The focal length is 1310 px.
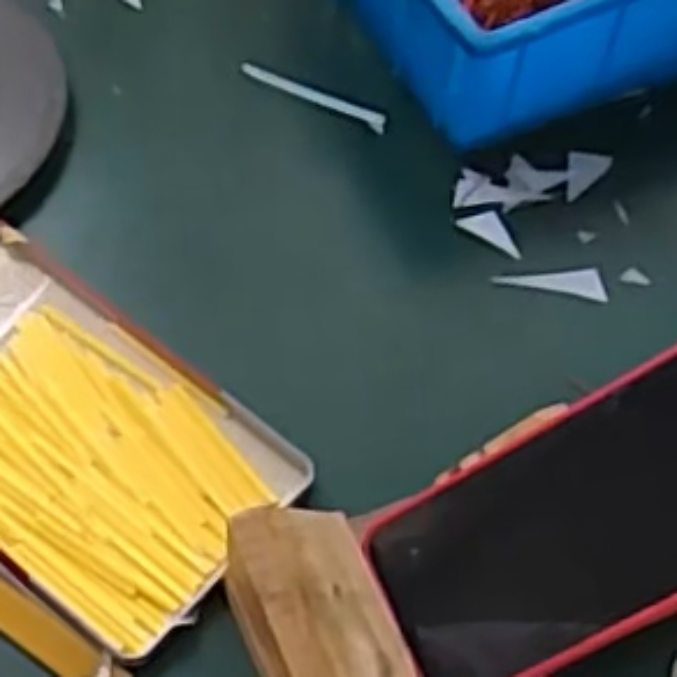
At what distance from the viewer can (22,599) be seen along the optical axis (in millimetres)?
509

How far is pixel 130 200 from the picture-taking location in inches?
25.27

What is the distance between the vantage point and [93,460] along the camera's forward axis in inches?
21.50

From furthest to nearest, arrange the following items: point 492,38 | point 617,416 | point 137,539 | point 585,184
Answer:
point 585,184, point 492,38, point 137,539, point 617,416

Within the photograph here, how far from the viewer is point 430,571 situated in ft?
1.646

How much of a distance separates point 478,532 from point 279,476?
0.100 meters

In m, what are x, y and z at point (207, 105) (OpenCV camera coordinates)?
(-0.067, -0.118, 0.666)

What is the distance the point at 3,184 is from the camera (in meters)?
0.603

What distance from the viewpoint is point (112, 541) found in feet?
1.728

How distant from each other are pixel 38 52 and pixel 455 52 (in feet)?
0.669

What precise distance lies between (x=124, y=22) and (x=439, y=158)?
184 millimetres

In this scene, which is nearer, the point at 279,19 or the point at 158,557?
the point at 158,557

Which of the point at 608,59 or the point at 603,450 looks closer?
the point at 603,450

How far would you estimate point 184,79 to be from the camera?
67.1 centimetres

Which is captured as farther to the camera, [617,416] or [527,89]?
[527,89]

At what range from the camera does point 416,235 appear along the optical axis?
63.5 centimetres

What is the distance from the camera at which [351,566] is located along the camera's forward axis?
492 mm

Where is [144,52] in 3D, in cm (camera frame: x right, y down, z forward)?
(-10.0, -14.7, 67.7)

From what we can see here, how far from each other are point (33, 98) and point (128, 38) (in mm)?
71

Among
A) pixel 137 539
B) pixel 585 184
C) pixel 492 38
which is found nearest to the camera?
pixel 137 539

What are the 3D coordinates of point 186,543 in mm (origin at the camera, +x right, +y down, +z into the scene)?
(-62, 84, 532)

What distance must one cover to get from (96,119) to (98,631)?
10.67 inches

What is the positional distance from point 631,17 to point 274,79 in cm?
17.5
